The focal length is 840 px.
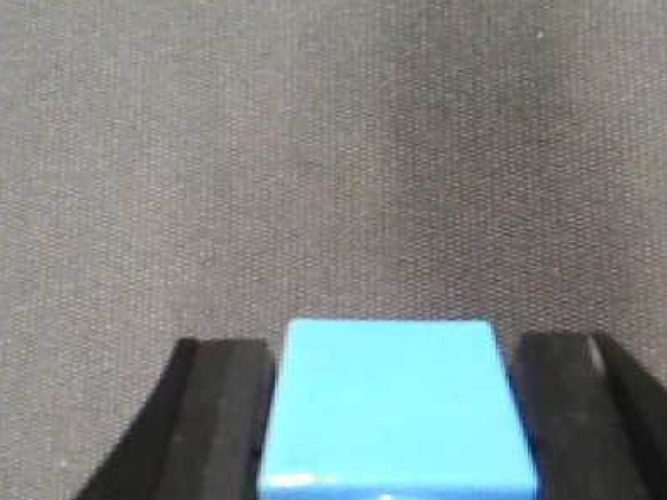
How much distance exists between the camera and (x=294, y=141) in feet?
0.852

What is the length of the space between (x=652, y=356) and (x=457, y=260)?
62 millimetres

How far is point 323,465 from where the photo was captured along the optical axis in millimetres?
84

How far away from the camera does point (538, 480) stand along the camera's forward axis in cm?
8.4

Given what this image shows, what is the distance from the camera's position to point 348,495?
0.273 feet

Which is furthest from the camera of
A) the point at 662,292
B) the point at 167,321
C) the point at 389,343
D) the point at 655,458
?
the point at 167,321

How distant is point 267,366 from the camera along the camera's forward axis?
0.337ft

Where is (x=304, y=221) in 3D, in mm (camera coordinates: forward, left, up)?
(258, 9, 9)

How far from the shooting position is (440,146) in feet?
0.828

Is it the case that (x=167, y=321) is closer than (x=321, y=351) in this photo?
No

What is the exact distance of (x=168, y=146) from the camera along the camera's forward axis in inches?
10.46

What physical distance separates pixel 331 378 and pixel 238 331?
166 mm

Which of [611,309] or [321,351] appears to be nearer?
[321,351]

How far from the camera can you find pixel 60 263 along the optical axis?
26.9cm

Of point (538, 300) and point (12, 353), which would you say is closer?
point (538, 300)

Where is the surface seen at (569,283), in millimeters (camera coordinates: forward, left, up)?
(245, -69, -10)

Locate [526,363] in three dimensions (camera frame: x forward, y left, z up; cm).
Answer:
(10.0, -2.3, -1.3)

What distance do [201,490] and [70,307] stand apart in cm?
19.5

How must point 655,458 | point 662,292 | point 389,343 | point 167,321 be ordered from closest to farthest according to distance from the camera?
point 655,458 < point 389,343 < point 662,292 < point 167,321

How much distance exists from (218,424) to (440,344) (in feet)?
0.090

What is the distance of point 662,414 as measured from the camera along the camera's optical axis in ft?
0.291

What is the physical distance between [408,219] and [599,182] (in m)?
0.058
